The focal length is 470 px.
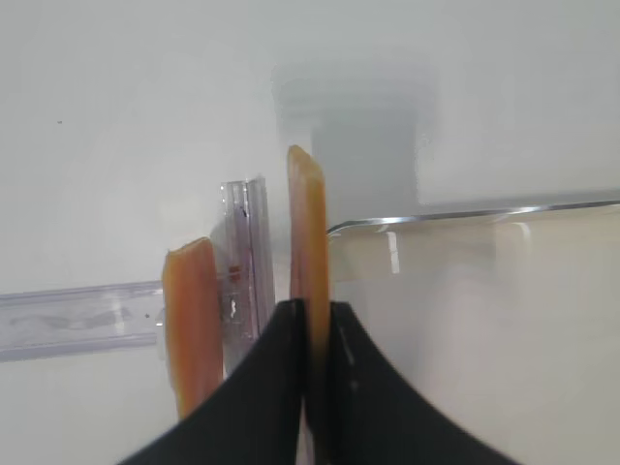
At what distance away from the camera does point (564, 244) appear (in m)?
0.273

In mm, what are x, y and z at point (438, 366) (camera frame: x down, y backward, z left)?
(89, -276, -73)

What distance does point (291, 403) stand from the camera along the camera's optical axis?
74 millimetres

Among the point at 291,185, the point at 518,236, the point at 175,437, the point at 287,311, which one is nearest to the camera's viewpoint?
the point at 175,437

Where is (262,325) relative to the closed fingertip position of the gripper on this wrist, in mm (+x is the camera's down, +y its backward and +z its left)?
(34, -139, 28)

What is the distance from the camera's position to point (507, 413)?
280 mm

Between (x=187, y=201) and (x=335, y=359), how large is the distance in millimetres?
180

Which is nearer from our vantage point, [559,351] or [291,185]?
[291,185]

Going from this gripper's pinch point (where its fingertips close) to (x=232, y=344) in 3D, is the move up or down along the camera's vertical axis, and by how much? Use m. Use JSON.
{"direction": "down", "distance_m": 0.045}

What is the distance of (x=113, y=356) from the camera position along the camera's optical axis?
0.857ft

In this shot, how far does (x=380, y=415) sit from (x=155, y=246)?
0.681ft

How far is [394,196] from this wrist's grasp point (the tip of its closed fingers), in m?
0.151

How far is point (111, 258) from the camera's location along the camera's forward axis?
25.5 cm

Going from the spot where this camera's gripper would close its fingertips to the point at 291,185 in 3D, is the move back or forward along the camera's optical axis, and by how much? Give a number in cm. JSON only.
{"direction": "forward", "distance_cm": 12.5}

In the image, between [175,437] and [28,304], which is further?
[28,304]

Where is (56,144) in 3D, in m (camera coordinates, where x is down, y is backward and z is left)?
(-0.034, -0.246, 0.131)

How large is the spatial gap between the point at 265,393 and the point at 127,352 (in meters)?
0.212

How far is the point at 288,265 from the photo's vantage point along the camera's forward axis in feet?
0.858

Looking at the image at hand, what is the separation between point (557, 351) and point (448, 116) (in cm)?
15.1

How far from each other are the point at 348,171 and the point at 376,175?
0.051 feet

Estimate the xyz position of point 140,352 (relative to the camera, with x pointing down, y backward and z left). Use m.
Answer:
(0.077, -0.262, 0.093)

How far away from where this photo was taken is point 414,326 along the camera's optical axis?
0.895 ft

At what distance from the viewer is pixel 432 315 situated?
27.3 centimetres

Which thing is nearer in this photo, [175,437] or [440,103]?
[175,437]

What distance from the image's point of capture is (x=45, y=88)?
0.243 metres

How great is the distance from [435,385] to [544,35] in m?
0.202

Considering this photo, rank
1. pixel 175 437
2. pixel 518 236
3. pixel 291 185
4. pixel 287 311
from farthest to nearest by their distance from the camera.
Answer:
pixel 518 236 > pixel 291 185 > pixel 287 311 > pixel 175 437
